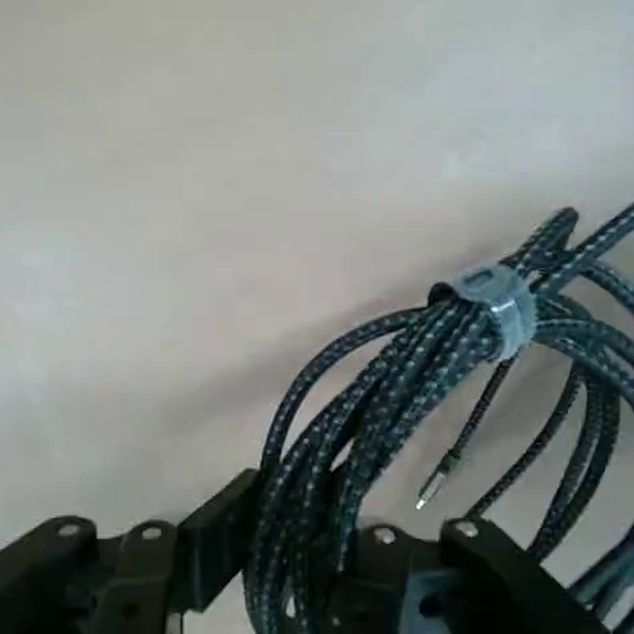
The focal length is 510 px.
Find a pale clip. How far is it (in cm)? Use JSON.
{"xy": [517, 312], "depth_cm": 11.1}
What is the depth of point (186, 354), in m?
0.28
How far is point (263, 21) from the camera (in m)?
0.26
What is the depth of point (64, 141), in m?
0.27
